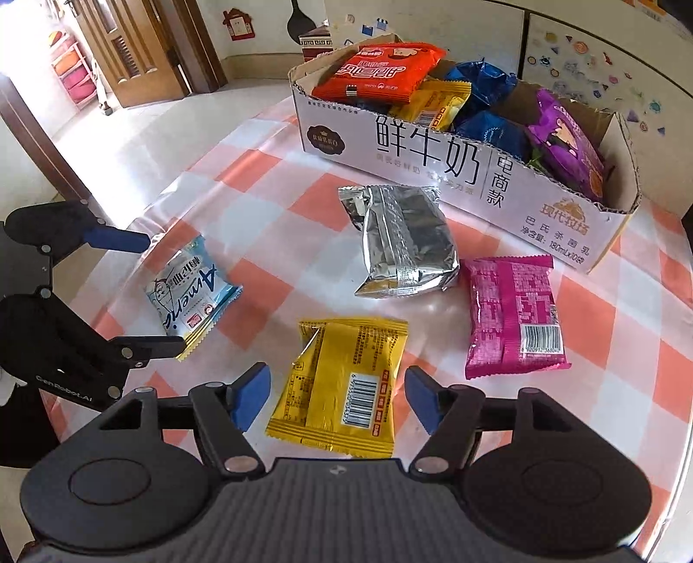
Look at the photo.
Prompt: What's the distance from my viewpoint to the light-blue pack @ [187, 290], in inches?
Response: That's 8.4 inches.

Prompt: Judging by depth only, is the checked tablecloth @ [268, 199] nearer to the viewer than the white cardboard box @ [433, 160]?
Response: nope

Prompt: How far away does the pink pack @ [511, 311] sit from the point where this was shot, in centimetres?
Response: It's 17.2 centimetres away.

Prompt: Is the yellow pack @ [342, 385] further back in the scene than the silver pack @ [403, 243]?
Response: nope

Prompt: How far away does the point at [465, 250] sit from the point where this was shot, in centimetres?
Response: Estimated at 21.7 centimetres.

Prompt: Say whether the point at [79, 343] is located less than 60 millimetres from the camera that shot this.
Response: nope

